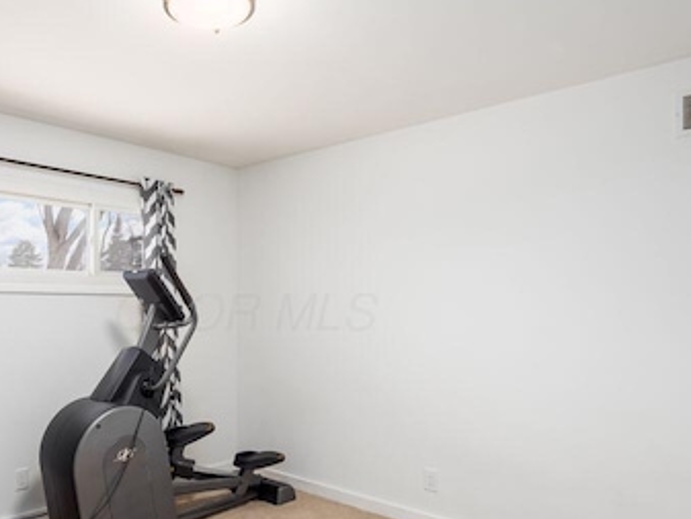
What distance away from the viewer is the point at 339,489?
12.4 ft

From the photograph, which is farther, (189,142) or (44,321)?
(189,142)

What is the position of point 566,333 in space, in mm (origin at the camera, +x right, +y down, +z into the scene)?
(1071, 390, 3070)

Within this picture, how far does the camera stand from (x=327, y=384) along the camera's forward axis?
3901 mm

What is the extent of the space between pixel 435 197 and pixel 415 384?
1.13 meters

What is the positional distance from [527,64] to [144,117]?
203cm

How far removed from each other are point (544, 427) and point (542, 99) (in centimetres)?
170

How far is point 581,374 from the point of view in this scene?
3014 mm

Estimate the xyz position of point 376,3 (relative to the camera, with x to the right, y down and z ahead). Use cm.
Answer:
(8, -93, 221)

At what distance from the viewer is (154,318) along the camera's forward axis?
3352 mm

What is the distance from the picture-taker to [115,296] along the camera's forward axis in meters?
3.53

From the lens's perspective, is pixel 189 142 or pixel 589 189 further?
pixel 189 142

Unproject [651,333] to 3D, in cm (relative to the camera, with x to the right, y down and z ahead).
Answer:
(135, 36, 285)

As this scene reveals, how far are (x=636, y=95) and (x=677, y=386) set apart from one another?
1343mm

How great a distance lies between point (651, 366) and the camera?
2842 millimetres

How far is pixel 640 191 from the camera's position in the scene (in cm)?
293

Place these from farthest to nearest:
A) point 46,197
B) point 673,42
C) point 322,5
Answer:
point 46,197 → point 673,42 → point 322,5

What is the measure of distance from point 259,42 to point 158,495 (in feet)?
7.62

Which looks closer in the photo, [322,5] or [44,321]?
[322,5]

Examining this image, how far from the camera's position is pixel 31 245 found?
3161 mm

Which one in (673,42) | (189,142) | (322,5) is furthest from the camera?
(189,142)

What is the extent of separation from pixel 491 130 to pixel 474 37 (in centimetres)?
89

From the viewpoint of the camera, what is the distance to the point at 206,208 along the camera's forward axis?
4.24 metres
